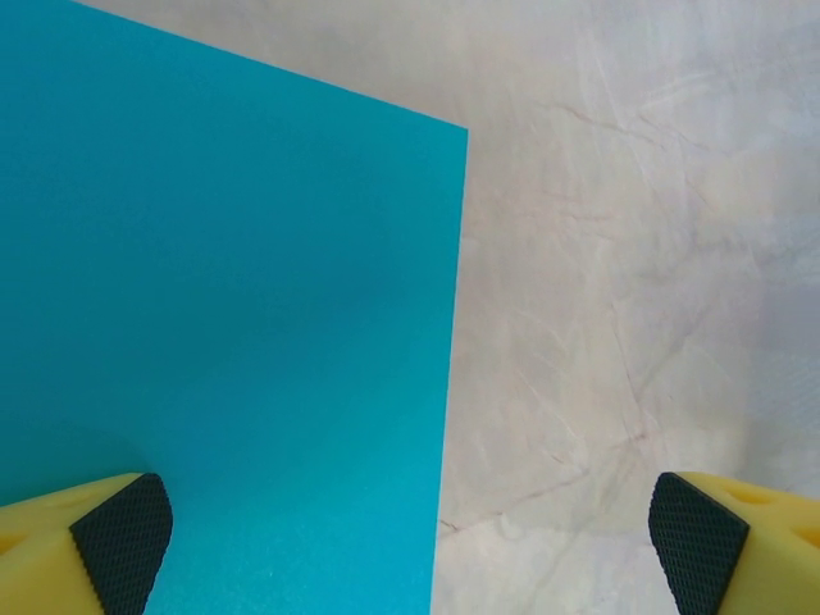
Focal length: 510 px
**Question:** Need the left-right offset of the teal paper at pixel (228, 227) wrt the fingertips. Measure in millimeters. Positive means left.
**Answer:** 35

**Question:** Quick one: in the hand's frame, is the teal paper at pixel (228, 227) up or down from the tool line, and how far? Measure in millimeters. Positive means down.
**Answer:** -44

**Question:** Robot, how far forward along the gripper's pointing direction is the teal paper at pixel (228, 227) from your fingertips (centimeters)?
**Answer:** 2.8

